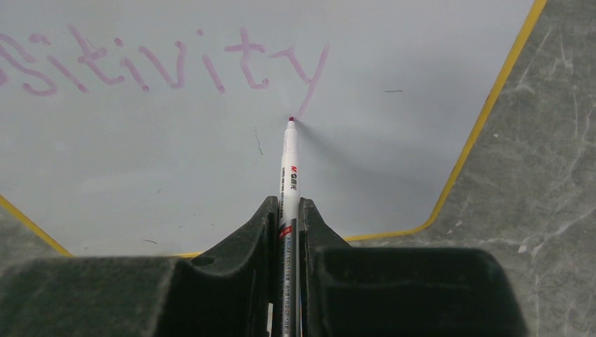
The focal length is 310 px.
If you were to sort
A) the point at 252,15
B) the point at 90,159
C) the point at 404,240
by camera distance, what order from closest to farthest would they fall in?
the point at 252,15, the point at 90,159, the point at 404,240

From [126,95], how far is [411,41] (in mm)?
156

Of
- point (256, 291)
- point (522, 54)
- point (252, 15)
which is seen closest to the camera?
point (256, 291)

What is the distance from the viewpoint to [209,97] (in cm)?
17.3

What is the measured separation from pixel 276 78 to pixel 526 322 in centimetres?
37.4

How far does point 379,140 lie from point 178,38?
0.136m

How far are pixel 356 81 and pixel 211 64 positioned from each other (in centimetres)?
8.0

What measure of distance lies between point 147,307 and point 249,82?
0.150m

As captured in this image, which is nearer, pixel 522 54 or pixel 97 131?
pixel 97 131

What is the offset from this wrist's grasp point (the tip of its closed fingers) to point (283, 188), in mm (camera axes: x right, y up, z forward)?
(-4, 9, -4)

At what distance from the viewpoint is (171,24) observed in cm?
14.2

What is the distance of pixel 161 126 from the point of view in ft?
0.607

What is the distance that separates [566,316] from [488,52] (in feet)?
1.116

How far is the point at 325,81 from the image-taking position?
0.172 metres

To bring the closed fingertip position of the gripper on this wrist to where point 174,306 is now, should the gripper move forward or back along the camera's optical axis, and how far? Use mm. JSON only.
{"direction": "back", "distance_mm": 110}

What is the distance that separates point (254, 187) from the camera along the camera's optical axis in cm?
23.5

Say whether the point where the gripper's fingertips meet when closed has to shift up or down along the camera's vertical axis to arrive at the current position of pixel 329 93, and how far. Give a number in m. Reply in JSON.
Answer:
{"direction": "up", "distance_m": 0.062}

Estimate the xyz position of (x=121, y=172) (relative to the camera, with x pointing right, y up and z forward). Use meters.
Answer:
(-0.126, -0.003, 0.209)

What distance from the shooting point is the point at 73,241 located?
0.262 metres

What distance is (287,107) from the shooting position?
0.183 meters

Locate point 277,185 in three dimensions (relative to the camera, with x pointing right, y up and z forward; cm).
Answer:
(-2.0, -1.4, 23.6)

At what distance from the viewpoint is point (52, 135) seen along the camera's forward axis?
18.1cm

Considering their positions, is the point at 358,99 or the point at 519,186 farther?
the point at 519,186

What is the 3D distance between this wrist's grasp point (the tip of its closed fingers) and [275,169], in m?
0.076

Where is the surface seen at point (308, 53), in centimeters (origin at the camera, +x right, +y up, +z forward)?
(0.3, 6.0, 15.8)

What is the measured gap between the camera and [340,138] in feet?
0.672

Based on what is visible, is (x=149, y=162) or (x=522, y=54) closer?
(x=149, y=162)
